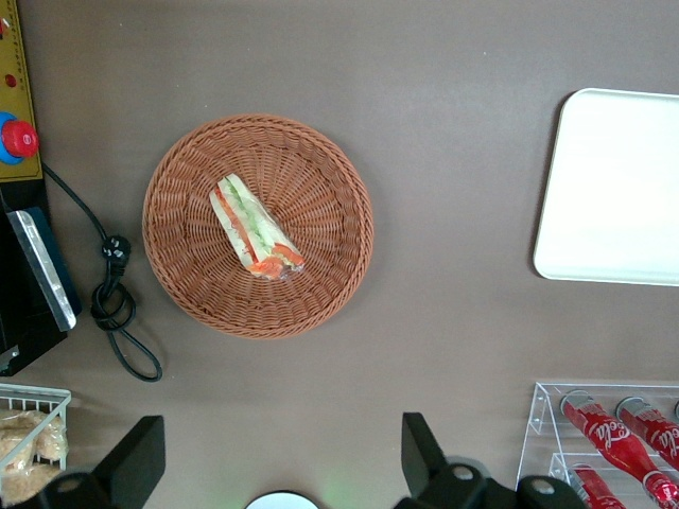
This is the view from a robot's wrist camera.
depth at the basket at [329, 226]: 56.7 centimetres
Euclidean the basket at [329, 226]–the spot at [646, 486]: 52.1 centimetres
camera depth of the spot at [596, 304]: 62.8 centimetres
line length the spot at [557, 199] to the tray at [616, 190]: 8.7 centimetres
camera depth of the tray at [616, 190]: 58.3 centimetres
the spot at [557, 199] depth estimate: 58.3 centimetres
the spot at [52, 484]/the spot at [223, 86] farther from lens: the spot at [223, 86]
